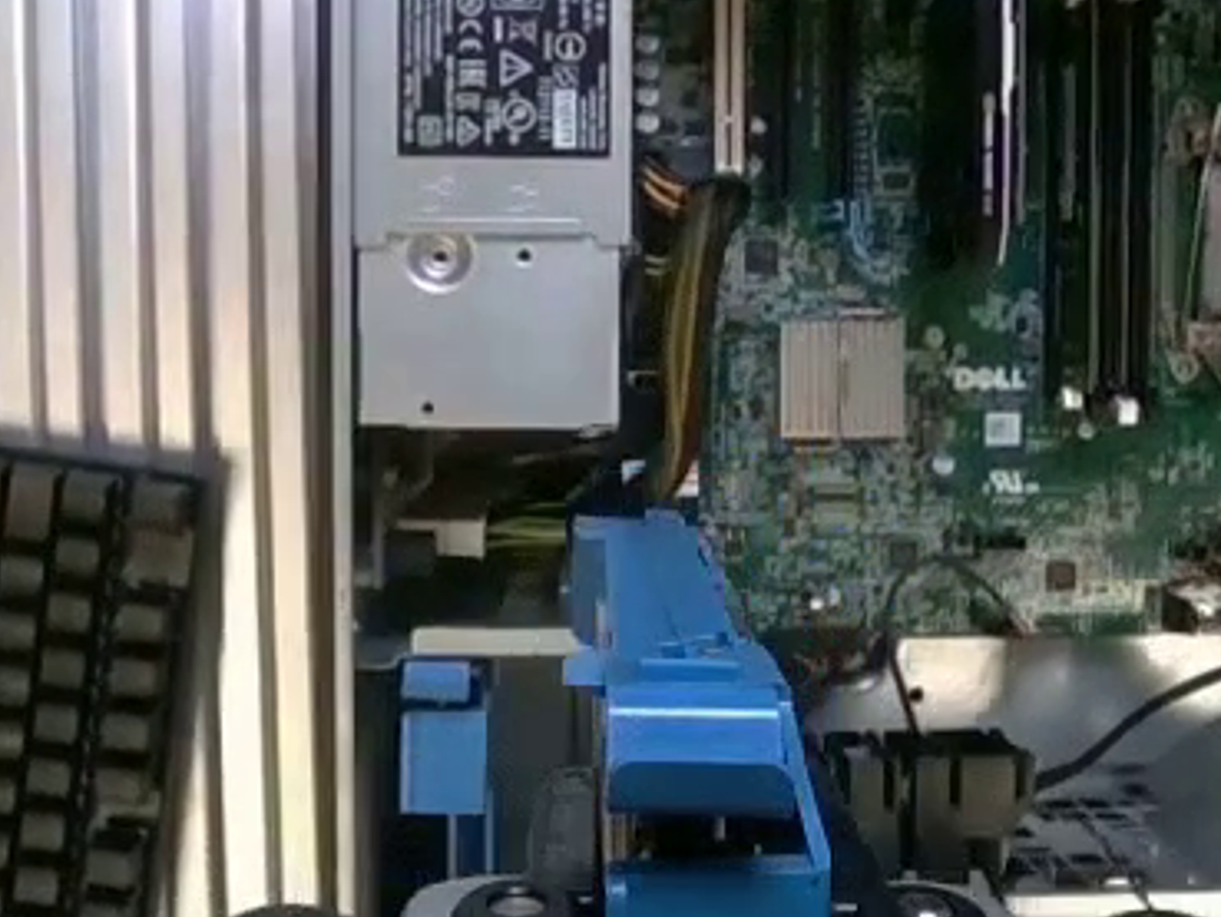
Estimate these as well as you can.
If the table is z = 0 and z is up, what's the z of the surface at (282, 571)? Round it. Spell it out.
zero inches
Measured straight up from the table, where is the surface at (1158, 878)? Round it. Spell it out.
three inches
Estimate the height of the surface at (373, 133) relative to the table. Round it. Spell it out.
seven inches
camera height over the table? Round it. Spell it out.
nineteen inches
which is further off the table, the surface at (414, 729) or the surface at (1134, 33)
the surface at (414, 729)
